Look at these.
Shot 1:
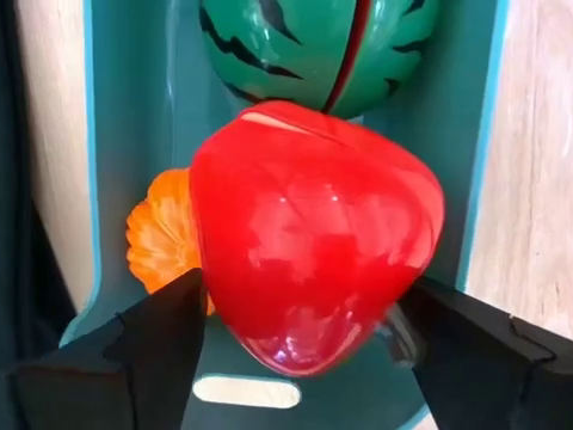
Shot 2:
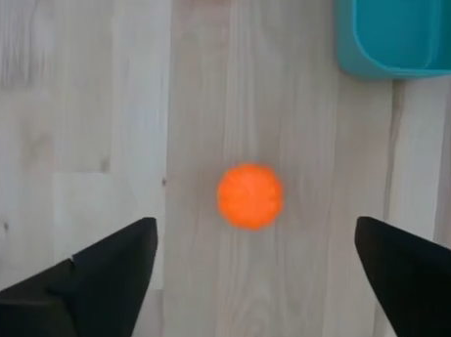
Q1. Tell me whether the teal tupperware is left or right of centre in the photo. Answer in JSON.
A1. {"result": "right"}

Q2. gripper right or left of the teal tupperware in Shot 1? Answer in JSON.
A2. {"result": "right"}

